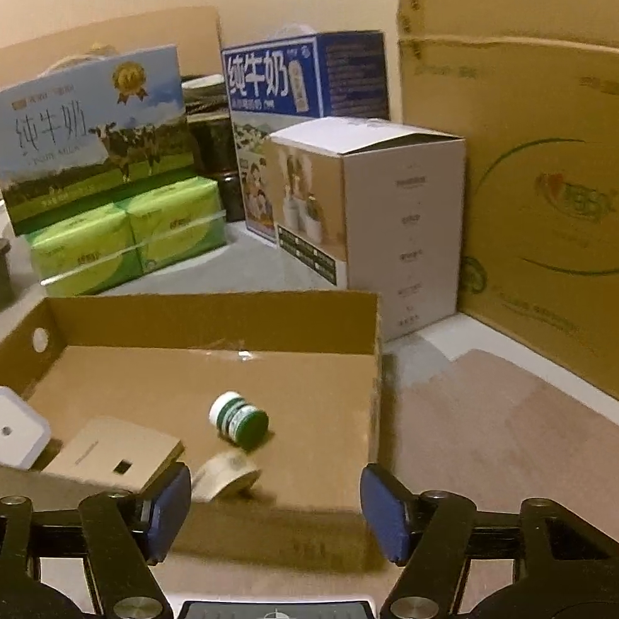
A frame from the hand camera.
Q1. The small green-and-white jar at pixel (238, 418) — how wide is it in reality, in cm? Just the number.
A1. 4.5

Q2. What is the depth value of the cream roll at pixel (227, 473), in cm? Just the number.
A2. 25.9

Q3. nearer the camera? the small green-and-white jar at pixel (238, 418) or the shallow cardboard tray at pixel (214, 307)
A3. small green-and-white jar

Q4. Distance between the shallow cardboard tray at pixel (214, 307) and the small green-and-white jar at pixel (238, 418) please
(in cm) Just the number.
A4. 12.4

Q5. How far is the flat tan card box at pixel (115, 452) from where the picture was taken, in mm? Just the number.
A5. 341

